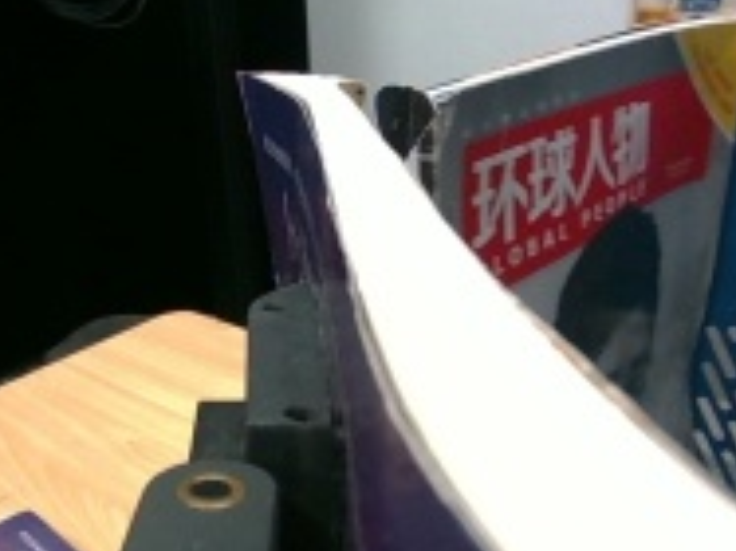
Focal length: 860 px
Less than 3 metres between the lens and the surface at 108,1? yep
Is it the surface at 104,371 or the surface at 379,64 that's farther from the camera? I'd go with the surface at 379,64.
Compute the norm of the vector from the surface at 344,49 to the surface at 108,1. Around 0.51 metres, point to point.
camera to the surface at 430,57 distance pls 1.75 metres.
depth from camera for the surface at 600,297 0.32 metres.
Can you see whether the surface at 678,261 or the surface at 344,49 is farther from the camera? Looks like the surface at 344,49.
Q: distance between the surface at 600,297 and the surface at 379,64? Just about 1.57 metres.
